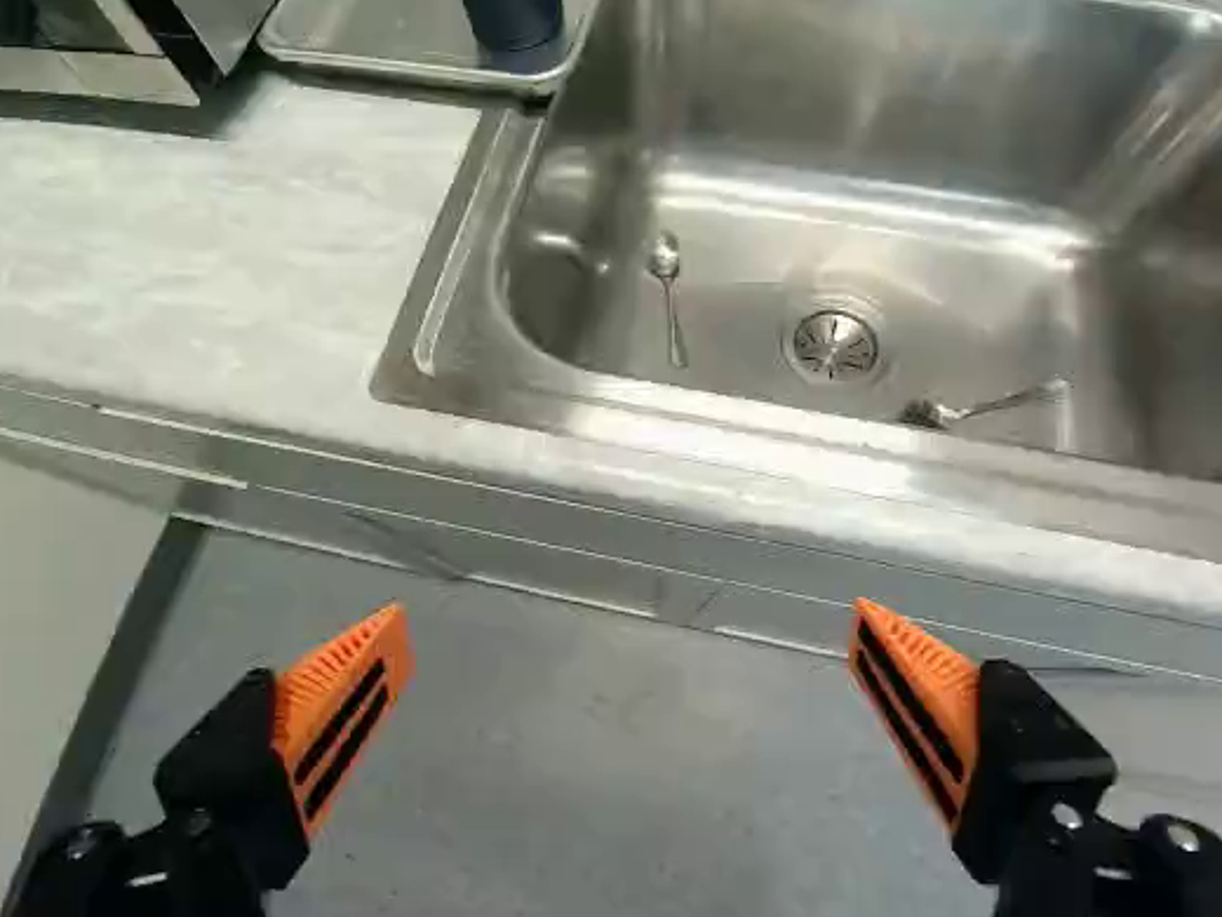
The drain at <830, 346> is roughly 9 cm across.
